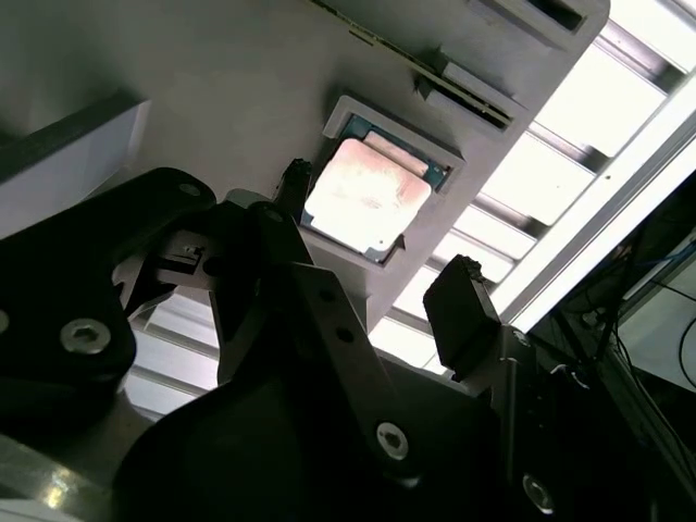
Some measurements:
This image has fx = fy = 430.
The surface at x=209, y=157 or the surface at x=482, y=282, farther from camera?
The surface at x=209, y=157 sits farther back.
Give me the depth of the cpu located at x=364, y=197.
Maybe 18.0 cm.
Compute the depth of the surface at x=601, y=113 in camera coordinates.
It's 18.0 cm away.
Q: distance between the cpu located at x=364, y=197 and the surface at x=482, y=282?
I'd say 6.2 cm.
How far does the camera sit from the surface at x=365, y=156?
The camera is 17.0 cm from the surface at x=365, y=156.
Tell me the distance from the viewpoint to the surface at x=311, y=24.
Looks like 15.8 cm.
